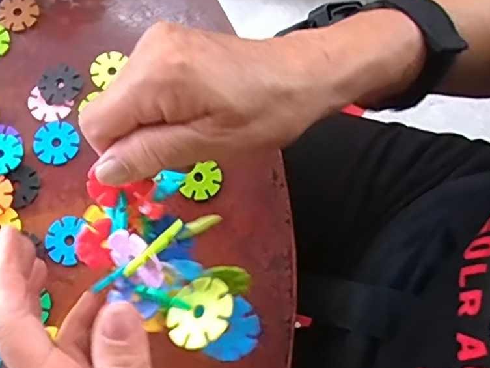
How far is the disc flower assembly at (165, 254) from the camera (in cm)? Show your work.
Endpoints: (177, 172), (178, 347)
True size ≈ 9.0 cm
Apparent size = √((178 - 177)² + (347 - 172)²) = 175 px
Focal length ≈ 510 px
Depth = focal length · true size / apparent size = 510 · 9.0 / 175 = 26.2 cm
